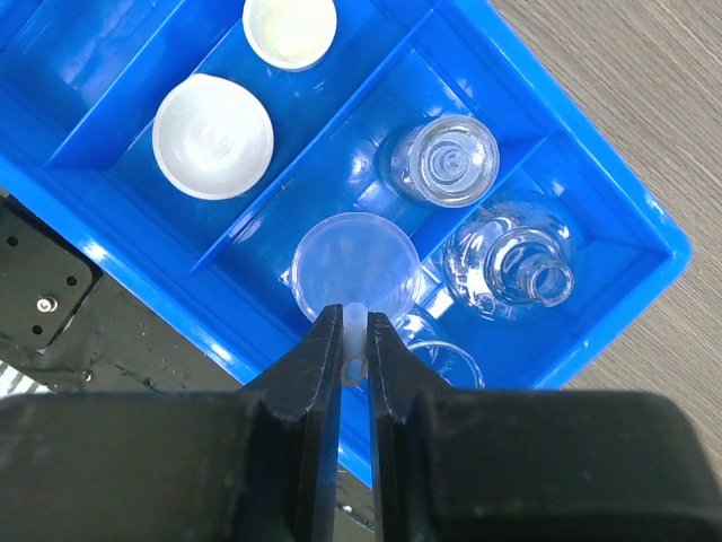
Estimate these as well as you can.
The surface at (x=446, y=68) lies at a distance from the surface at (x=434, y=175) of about 91 mm.
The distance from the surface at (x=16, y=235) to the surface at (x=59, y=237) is 22 mm.
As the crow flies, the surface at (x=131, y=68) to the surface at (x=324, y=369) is 186 mm.
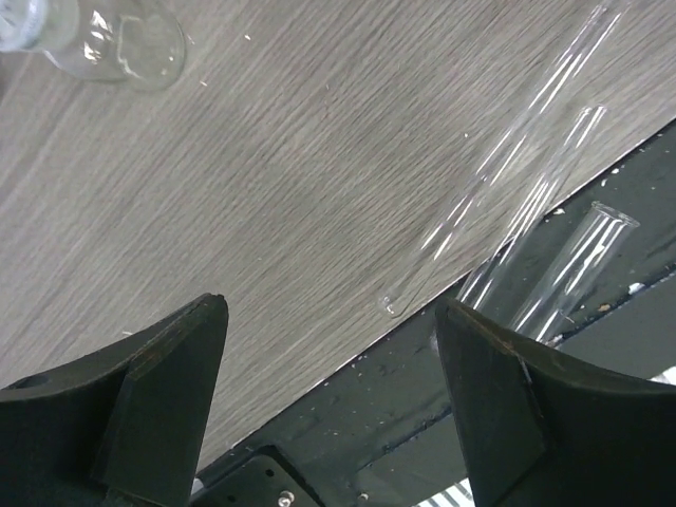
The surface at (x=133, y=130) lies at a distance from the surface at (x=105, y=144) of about 22 mm.
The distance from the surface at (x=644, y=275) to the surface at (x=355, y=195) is 155 mm.
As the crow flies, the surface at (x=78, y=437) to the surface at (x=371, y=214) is 182 mm.
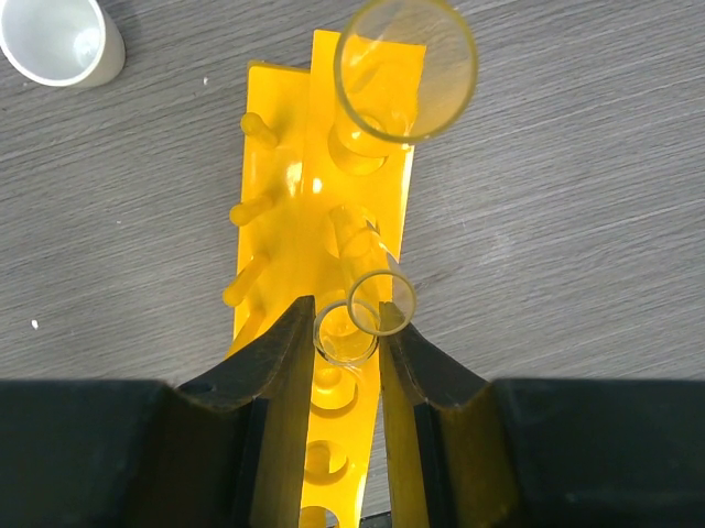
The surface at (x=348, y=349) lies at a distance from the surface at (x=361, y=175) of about 65 mm.
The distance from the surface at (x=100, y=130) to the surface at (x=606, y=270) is 297 mm.
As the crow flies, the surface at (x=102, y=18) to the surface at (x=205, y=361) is 183 mm.
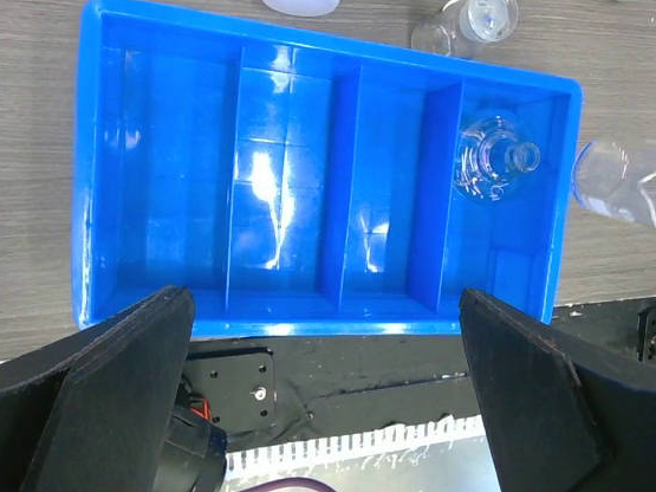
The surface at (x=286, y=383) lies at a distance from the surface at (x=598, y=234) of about 351 mm.
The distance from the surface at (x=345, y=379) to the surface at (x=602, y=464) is 364 mm.
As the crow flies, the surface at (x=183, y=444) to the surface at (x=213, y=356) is 126 mm.
